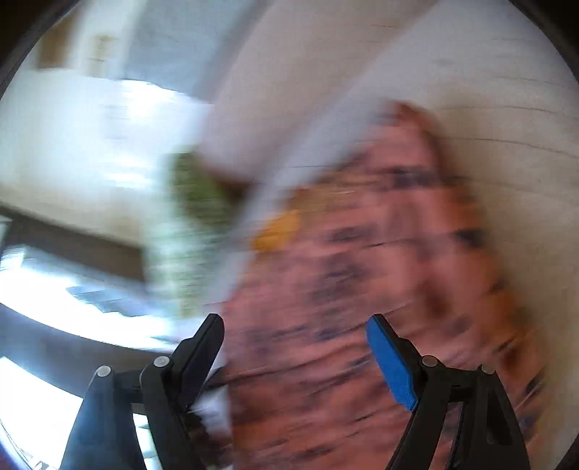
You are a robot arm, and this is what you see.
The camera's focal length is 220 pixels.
Depth to the spot at pixel column 133, row 357, please. Answer in cm. Use a full sentence. In this image, the depth of the spot at pixel column 133, row 357 is roughly 86.4 cm.
Does the spot at pixel column 224, row 80 appear closer to the camera than the spot at pixel column 428, row 366 in this picture? Write 1 for yes and 0 for no. 0
For this image, determine the depth of the spot at pixel column 455, row 170. Answer in cm. Use a full sentence. Relative to the camera, the spot at pixel column 455, row 170 sits at a depth of 13.2 cm.
What depth does the camera see the spot at pixel column 171, row 263 at (cm)? Use a full sentence. The z-distance from the camera to the spot at pixel column 171, row 263 is 56.5 cm.
Between the spot at pixel column 137, row 256 and the spot at pixel column 224, row 80, how far is it (cm)? Use a full sentence. distance from the spot at pixel column 224, row 80 to the spot at pixel column 137, row 256 is roughly 110.5 cm
